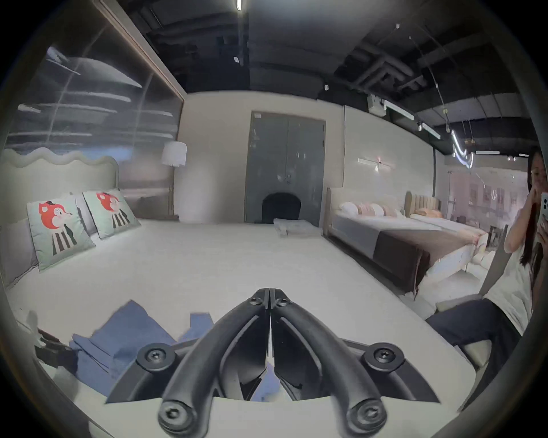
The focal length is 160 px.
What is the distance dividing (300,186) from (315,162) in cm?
56.4

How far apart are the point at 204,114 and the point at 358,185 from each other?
3.34m

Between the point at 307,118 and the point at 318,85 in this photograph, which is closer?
the point at 318,85

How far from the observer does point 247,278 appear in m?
0.53

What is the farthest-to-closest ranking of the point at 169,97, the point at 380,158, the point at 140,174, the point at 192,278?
the point at 380,158
the point at 169,97
the point at 140,174
the point at 192,278

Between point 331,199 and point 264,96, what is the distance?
2345 mm

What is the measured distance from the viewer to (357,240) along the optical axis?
1.98 meters

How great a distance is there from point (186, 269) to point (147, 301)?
0.22 metres

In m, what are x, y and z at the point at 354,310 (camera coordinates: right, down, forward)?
(0.228, 0.255, 0.376)

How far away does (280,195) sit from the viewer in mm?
2064

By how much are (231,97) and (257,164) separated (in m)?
1.49

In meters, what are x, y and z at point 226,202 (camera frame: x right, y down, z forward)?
(-0.847, -0.304, 2.798)

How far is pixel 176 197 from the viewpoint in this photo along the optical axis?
2.64m

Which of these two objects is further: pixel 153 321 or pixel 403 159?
pixel 403 159

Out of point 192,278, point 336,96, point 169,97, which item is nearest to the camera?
point 192,278

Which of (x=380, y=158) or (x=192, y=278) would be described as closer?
(x=192, y=278)

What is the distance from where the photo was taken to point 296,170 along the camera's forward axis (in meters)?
2.85

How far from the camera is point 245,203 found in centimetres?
285.5

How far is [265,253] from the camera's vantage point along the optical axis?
75.2 cm

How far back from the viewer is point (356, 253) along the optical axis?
2.07 metres

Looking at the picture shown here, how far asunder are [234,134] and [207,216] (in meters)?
1.55

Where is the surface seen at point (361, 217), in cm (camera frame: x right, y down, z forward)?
(131.7, -3.4, 222.3)

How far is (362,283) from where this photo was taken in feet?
1.67
